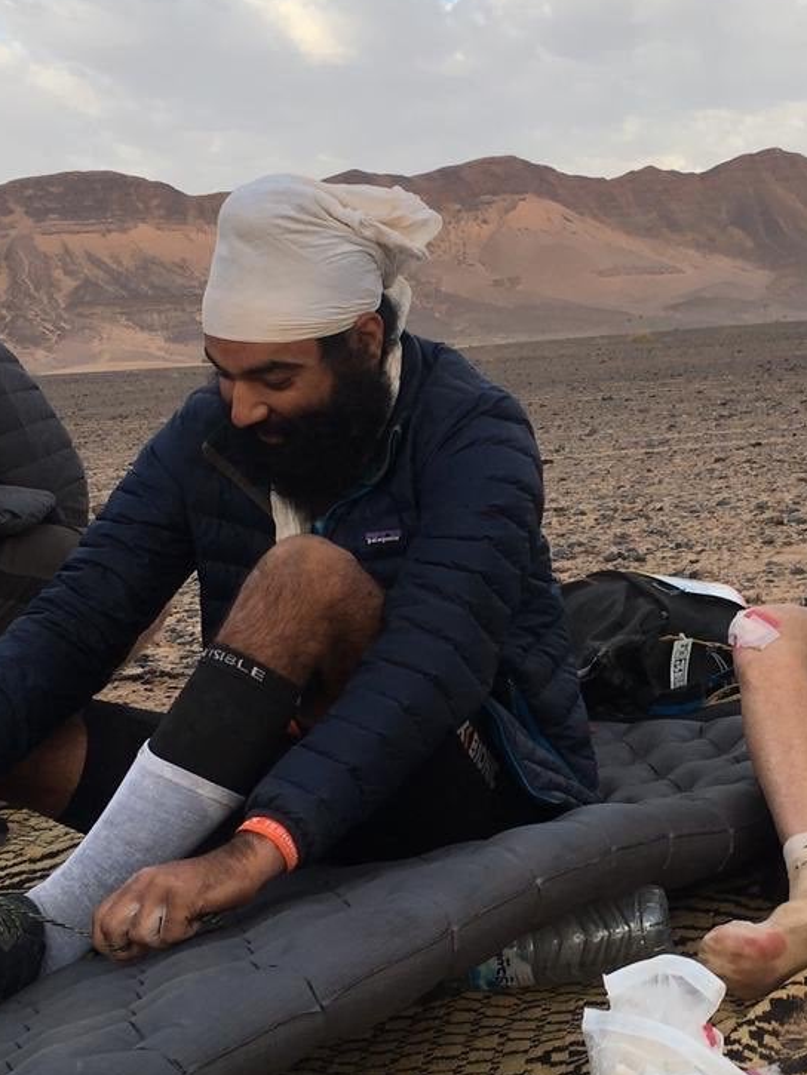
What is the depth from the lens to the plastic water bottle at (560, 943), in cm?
324.0
